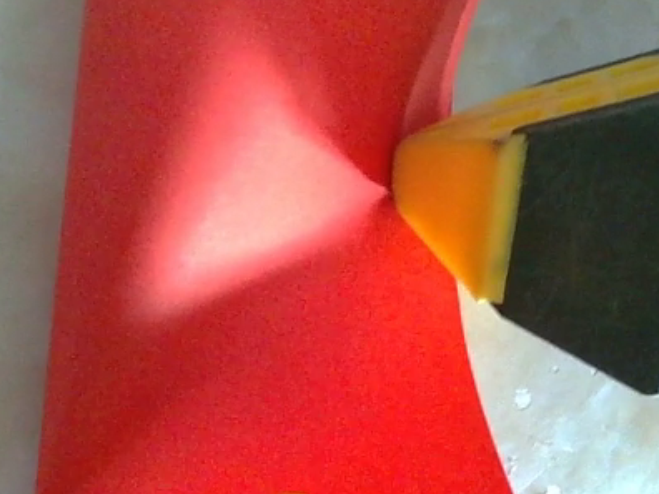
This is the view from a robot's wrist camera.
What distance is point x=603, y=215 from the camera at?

10.9 cm

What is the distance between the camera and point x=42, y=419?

10.6 cm

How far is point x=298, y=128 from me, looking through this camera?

13.1 cm

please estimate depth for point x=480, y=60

16.4 cm

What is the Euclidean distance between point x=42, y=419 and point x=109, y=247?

3.0 cm

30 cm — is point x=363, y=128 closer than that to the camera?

Yes

